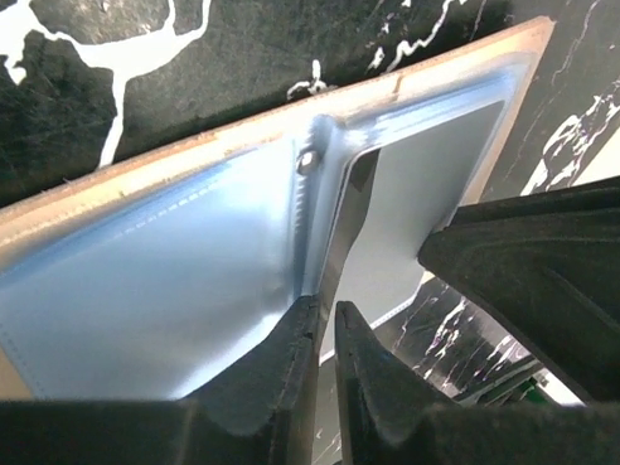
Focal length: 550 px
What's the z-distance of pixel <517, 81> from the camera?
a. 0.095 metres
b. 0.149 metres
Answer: b
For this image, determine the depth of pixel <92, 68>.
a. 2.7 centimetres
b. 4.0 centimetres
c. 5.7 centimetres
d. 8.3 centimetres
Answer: d
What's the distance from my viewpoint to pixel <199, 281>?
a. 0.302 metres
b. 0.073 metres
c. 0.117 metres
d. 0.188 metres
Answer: c
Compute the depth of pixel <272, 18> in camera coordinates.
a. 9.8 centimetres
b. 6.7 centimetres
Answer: a
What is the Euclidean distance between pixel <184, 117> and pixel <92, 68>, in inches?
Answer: 0.8 inches
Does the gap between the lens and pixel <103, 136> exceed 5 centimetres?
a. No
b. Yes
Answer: b
